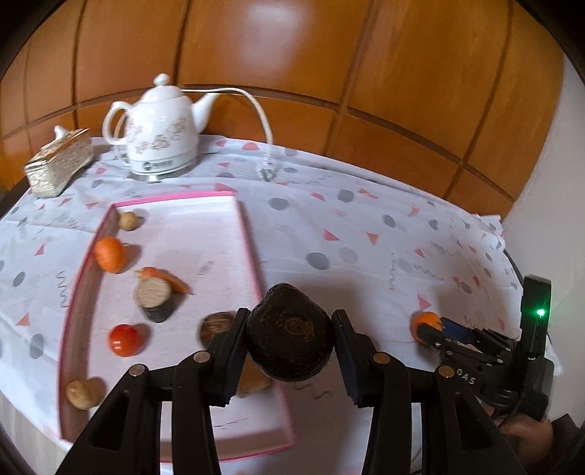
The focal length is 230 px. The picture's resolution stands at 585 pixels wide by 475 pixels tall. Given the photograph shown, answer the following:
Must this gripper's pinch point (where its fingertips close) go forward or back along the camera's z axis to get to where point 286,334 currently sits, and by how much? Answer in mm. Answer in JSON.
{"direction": "back", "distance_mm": 35}

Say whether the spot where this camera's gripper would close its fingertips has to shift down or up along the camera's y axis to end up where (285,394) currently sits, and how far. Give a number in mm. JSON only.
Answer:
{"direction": "down", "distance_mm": 80}

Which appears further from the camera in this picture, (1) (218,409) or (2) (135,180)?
(2) (135,180)

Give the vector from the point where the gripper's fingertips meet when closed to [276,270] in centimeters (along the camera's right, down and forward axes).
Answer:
(-1.6, -1.7, 12.3)

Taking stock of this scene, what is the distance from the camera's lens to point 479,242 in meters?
0.475

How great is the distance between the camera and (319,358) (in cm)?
9.4

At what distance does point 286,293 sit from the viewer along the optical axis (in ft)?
0.364

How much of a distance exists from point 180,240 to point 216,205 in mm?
76

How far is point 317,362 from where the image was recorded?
0.307 ft

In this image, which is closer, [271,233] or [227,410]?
[227,410]

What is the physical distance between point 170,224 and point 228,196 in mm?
88

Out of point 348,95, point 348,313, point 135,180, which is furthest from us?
point 348,95

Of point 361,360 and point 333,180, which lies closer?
point 361,360

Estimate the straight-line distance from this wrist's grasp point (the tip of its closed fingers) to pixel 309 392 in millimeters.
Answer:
90

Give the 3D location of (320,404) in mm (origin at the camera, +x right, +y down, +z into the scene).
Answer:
(25, 126, 158)

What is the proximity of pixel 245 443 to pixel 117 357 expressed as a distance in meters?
0.131

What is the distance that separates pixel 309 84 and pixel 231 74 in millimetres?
166

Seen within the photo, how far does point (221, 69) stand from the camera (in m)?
0.339

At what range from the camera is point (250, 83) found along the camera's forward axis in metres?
0.369

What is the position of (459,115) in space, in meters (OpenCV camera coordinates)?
(0.431, -0.356, 0.365)

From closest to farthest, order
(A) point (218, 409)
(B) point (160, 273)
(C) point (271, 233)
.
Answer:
(A) point (218, 409), (B) point (160, 273), (C) point (271, 233)

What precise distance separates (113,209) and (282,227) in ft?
0.815

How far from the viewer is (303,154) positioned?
1.530 ft

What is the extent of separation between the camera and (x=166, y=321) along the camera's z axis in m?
0.179

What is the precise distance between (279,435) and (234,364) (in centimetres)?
11.0

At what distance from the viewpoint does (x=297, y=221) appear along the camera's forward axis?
328 millimetres

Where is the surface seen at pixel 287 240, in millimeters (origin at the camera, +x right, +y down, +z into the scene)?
(-4, -18, 293)
